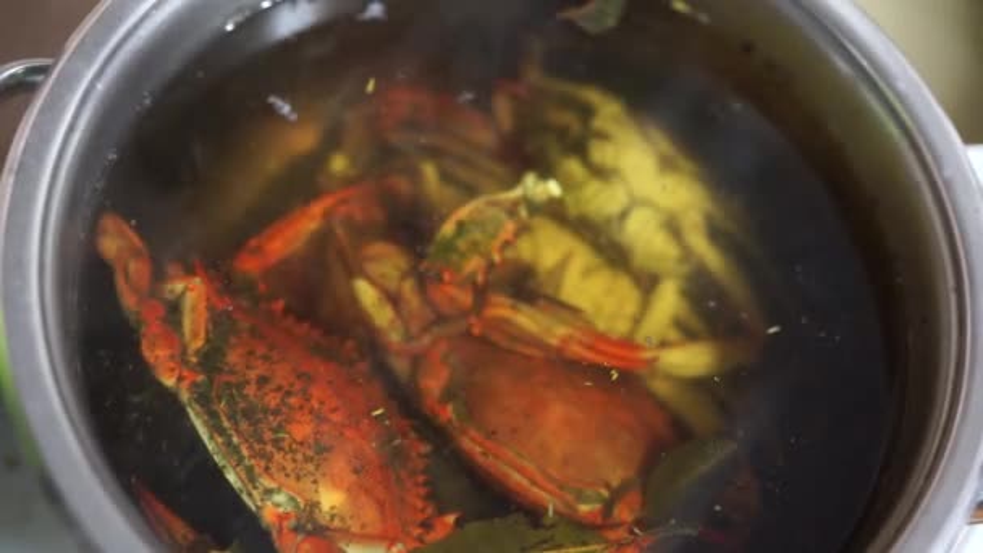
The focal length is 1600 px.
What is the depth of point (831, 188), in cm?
59.3
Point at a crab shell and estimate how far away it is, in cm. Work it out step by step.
Position in the image: (547, 426)
Edge pixels: (417, 364), (647, 471)
Size in pixels = sqrt((647 - 417)^2 + (471 - 364)^2) = 254 px
Actual size: about 8.8 cm
Depth = focal length * actual size / size in pixels = 1600 * 8.8 / 254 = 55.4 cm
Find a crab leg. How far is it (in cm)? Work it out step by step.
Position in the image: (556, 335)
Edge pixels: (476, 314), (653, 361)
Size in pixels = sqrt((653 - 476)^2 + (361 - 314)^2) = 183 px
Actual size: about 6.6 cm
Depth = focal length * actual size / size in pixels = 1600 * 6.6 / 183 = 57.7 cm
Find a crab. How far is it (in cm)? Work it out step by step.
Position in the image: (639, 222)
Edge pixels: (526, 63), (746, 364)
Size in pixels = sqrt((746 - 526)^2 + (364 - 63)^2) = 373 px
Actual size: about 13.9 cm
Depth = focal length * actual size / size in pixels = 1600 * 13.9 / 373 = 59.6 cm
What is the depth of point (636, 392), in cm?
56.2
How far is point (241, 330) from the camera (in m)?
0.553
